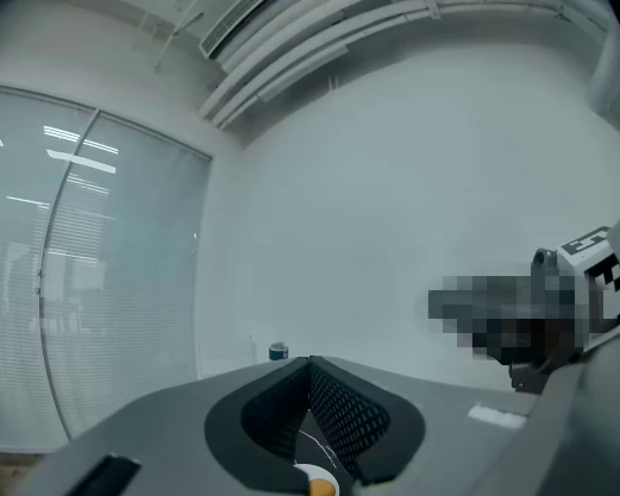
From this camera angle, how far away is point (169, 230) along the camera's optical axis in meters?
1.17

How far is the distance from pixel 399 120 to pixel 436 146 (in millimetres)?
274

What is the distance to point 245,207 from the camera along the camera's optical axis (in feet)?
4.79

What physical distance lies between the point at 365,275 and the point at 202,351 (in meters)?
1.09

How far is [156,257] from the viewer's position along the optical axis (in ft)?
3.49

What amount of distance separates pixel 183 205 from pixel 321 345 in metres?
1.45

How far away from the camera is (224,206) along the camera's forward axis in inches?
60.55

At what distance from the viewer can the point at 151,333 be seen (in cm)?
92.8

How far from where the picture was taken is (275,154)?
4.547ft

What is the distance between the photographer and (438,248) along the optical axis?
2.024ft

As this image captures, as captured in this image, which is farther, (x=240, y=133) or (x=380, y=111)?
(x=240, y=133)

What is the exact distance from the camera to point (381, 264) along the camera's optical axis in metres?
0.75

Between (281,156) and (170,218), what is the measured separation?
0.98m

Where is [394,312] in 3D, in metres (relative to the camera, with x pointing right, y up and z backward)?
(0.350, -0.261, -0.670)

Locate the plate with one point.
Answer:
(320, 473)

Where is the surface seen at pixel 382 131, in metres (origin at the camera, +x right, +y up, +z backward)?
(0.389, 0.641, -0.859)

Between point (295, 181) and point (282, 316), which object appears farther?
point (295, 181)
